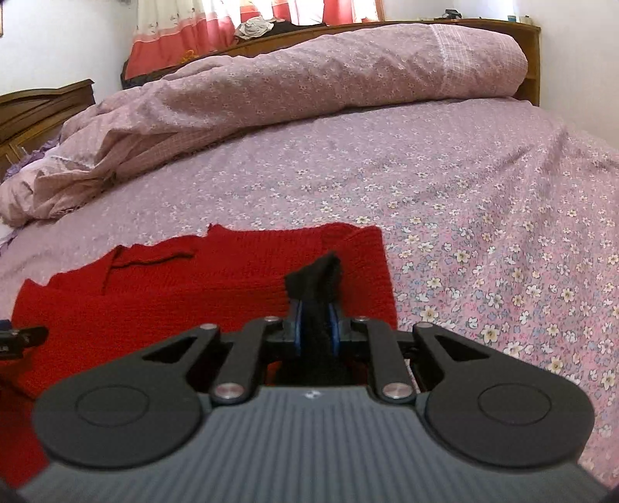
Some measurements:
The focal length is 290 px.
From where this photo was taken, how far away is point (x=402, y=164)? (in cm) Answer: about 31.9 centimeters
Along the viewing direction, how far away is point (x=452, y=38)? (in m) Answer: about 0.519 meters
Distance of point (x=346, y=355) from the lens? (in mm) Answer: about 93 millimeters
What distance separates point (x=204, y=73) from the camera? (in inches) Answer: about 19.1 inches
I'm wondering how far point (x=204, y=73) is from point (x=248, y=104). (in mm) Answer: about 124 millimeters
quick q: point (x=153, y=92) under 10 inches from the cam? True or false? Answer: false
